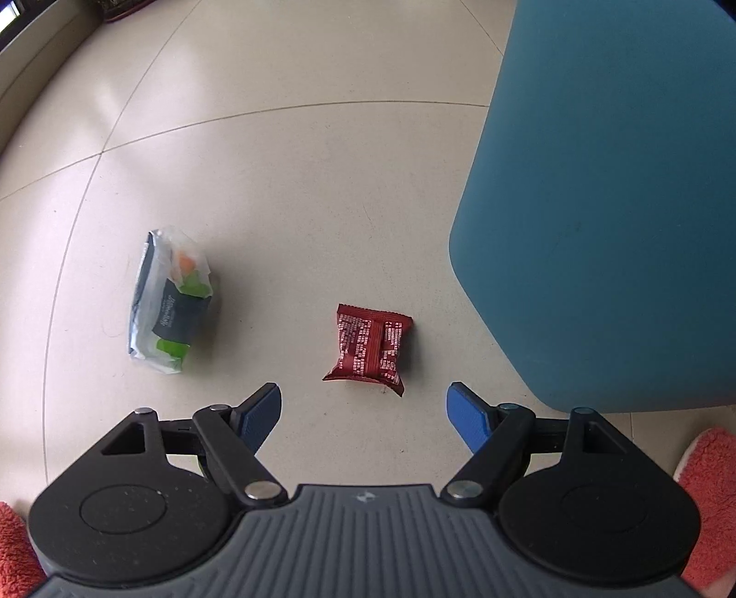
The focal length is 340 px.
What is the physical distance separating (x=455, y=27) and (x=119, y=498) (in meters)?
0.584

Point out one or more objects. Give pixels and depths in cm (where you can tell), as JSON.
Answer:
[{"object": "red snack wrapper", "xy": [368, 347], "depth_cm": 22.7}, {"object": "floor", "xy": [322, 184], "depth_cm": 28.8}, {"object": "clear packet", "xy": [173, 299]}]

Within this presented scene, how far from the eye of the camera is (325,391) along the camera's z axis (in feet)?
0.784

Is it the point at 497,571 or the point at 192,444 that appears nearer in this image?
the point at 497,571

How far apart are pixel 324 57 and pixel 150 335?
36.4 centimetres

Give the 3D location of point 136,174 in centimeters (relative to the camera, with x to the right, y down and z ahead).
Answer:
(-23.8, -13.9, 29.4)

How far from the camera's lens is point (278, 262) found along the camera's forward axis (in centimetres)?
26.6

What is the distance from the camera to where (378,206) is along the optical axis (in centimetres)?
28.2

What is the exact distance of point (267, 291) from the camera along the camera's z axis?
0.851ft

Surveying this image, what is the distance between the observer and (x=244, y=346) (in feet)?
0.811

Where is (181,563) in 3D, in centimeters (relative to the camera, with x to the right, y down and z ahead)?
(-2.8, 4.0, 3.8)

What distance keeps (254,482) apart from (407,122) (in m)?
0.338

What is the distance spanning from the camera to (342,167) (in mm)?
293

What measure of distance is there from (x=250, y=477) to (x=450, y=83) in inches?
16.33

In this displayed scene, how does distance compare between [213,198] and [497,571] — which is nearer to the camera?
[497,571]

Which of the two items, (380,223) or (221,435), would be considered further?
(380,223)

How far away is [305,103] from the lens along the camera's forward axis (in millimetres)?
319

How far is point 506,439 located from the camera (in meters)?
0.078
